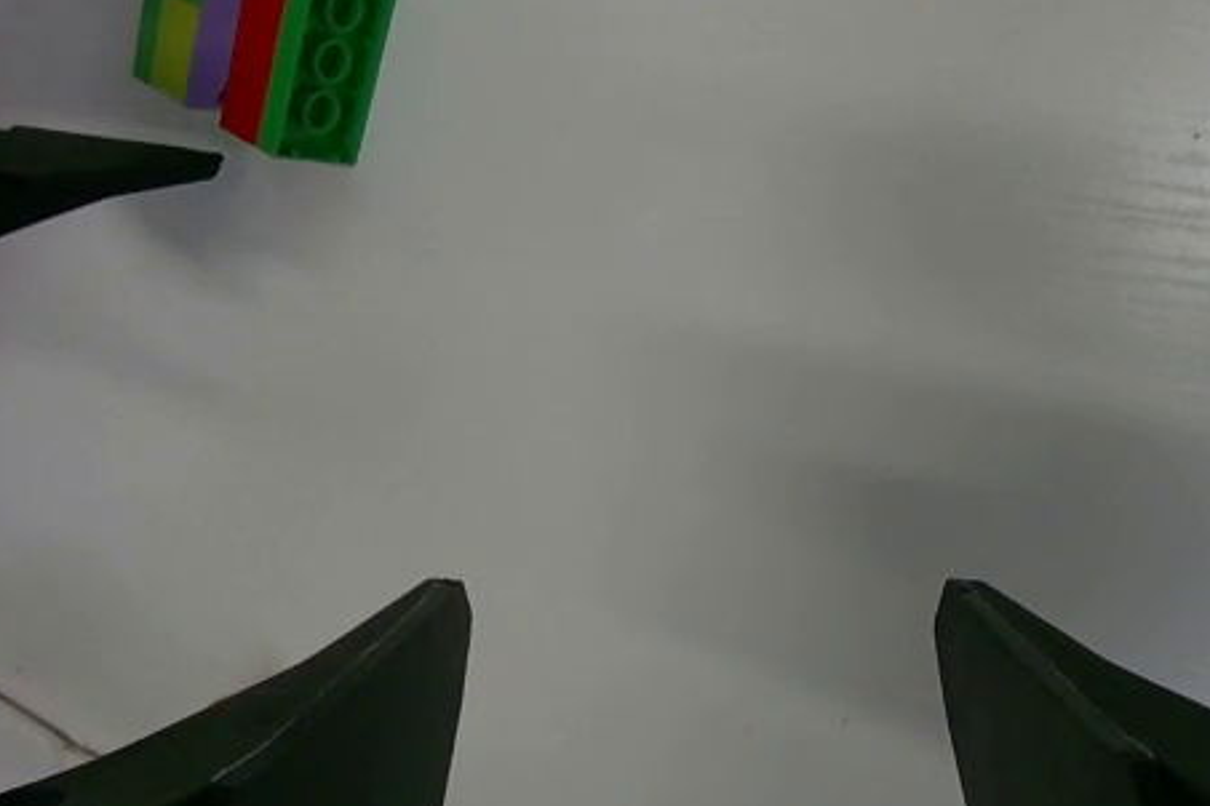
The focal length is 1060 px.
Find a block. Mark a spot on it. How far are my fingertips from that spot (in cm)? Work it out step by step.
Where the fingertips would meet: at (699, 606), depth ≈ 14.9 cm
Block: at (316, 1), depth ≈ 30.7 cm
Forward = object depth − fingertip depth = 30.7 − 14.9 = 15.8 cm
Right of the fingertips ≈ -11.6 cm
Down from the fingertips ≈ -15.5 cm
Straight-line distance = √(forward² + right² + down²) = √(15.8² + (-11.6)² + (-15.5)²) = 25.0 cm
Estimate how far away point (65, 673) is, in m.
0.490
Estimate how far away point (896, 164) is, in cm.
25.4
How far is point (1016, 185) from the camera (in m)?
0.241
